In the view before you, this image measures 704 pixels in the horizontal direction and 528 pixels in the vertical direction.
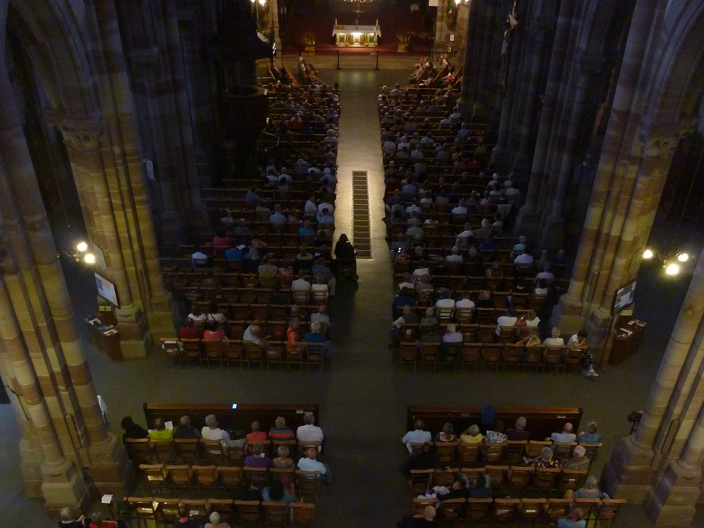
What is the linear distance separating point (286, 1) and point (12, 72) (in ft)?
80.5

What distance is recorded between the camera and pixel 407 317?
43.5 ft

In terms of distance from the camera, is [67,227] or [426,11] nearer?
[67,227]

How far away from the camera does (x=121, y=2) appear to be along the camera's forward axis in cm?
1386

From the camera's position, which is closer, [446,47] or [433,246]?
[433,246]

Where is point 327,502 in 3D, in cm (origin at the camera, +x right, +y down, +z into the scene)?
(-41, 391, 1011)

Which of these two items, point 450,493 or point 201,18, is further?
point 201,18

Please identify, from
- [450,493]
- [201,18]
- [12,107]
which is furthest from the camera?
[201,18]

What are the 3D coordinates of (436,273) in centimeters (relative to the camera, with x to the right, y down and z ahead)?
(212, 25, 1537)

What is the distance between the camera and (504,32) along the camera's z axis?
2372 cm

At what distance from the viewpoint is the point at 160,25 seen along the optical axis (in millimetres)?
15014

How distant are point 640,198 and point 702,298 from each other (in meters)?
3.51

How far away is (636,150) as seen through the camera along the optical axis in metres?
11.1

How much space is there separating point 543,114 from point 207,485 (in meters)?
12.7

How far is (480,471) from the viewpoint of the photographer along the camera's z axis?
9.73 m

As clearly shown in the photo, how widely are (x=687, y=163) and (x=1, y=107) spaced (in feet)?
61.2

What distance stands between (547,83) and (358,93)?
16149 millimetres

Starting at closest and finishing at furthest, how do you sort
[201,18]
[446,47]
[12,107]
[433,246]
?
[12,107]
[433,246]
[201,18]
[446,47]

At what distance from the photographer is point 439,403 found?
12.1 meters

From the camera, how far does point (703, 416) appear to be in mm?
8987

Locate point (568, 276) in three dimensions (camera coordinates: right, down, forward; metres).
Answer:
(5.78, 0.34, 16.46)

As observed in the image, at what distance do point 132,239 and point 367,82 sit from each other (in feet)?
77.4

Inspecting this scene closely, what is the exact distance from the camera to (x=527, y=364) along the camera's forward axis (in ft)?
42.7
